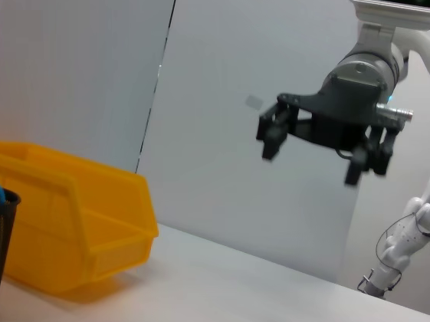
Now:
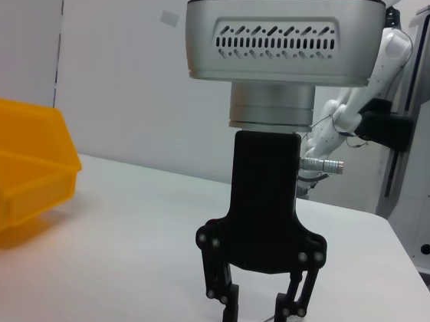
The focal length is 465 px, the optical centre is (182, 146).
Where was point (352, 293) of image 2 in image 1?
out of view
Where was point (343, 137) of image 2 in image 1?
[427, 239]
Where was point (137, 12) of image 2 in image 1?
[223, 95]
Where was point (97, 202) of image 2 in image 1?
[168, 271]
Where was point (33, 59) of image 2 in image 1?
[124, 130]
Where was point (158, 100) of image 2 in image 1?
[235, 178]
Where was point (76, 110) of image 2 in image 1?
[156, 180]
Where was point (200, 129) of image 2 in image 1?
[274, 211]
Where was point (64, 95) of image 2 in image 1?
[146, 165]
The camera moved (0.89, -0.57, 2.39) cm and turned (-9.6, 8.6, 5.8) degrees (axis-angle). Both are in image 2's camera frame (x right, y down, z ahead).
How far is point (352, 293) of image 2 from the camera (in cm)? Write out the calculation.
Match in image 1: out of view, so can't triangulate
Depth ≈ 45.4 cm
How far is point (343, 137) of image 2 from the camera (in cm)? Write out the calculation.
Match in image 1: (427, 239)
Lens distortion: small
Without the rotation = (427, 239) rotated by (9.6, -8.6, -5.8) degrees = (345, 137)
Parallax in x = 345 - 343 = 2 px, too small to triangulate
Depth ≈ 184.5 cm
